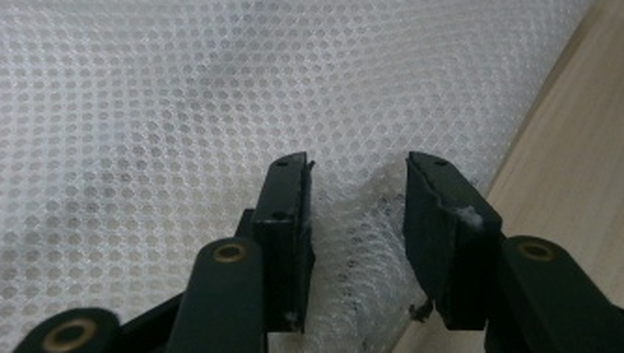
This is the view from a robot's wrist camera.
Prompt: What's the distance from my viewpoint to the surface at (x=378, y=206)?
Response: 4 in

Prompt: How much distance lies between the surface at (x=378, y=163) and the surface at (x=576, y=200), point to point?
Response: 3 in

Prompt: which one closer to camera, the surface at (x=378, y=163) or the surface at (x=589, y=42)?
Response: the surface at (x=378, y=163)

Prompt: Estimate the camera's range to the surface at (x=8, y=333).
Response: 4 in

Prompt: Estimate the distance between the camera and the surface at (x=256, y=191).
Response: 4 in

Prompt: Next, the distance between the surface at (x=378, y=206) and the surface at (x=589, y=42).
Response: 5 in

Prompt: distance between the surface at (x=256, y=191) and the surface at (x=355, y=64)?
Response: 2 in

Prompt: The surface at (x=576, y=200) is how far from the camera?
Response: 5 in

